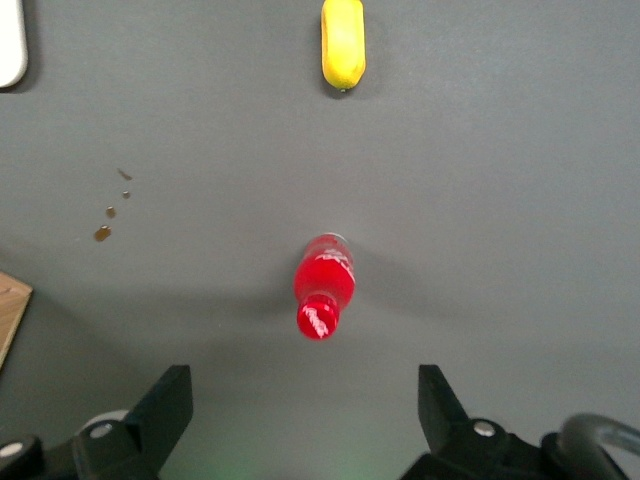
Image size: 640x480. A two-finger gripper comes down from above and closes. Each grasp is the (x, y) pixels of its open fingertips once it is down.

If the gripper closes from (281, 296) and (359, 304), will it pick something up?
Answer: Yes

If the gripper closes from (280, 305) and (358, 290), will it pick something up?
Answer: Yes

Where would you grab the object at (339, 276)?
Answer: [[281, 295], [359, 304]]

